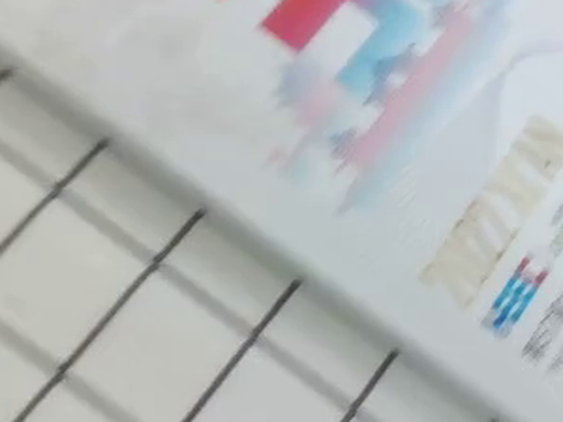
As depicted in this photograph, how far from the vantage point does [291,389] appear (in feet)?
1.228

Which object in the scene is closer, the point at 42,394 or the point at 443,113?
the point at 42,394

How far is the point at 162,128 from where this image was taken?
1.263ft

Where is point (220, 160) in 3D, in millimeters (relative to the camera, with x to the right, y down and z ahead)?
(-21, -17, 385)

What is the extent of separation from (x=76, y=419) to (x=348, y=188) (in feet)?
0.390

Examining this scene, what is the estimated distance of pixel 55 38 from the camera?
39.0 centimetres

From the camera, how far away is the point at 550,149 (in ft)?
1.357

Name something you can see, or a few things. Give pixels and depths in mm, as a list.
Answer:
- book (365, 51): 412 mm

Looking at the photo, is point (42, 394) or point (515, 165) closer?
point (42, 394)

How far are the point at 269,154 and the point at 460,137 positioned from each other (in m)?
0.072

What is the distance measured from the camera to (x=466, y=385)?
0.376 meters

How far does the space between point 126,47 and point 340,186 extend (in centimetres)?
8.8

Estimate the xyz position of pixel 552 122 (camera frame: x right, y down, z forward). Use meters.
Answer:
(0.101, -0.033, 0.418)

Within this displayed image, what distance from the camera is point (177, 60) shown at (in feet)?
1.298

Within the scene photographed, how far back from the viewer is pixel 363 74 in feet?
1.342

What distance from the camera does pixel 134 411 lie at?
36.2cm
